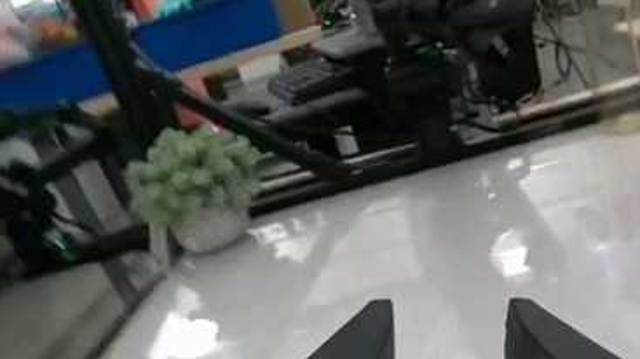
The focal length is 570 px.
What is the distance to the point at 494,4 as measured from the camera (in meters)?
0.582

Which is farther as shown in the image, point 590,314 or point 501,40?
point 501,40

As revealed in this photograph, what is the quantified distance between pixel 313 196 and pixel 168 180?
207 millimetres

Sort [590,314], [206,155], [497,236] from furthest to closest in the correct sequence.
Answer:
[206,155]
[497,236]
[590,314]

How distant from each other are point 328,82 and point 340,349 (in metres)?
1.253

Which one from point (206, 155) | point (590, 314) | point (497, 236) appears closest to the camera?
point (590, 314)

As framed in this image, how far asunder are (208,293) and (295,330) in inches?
6.92

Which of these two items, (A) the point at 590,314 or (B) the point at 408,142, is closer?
(A) the point at 590,314

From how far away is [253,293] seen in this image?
61.1cm

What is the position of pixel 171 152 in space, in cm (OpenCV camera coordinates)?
(-18.1, -3.1, 74.2)

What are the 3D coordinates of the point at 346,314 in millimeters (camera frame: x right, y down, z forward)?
(24, 122, 504)

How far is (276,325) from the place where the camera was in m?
0.529

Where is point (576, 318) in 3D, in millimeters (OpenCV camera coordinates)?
(183, 99, 378)

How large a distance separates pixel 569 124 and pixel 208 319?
1.737 feet

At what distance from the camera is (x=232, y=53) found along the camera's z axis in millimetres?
2756

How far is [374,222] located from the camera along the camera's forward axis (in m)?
0.679

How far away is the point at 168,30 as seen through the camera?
267.7 cm

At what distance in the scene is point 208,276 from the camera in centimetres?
69.5

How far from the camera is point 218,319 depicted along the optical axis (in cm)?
58.1

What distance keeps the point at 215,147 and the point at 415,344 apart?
1.368ft

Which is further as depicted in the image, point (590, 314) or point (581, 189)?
point (581, 189)

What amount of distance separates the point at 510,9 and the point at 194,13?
2.287m

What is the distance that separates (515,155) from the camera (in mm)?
727
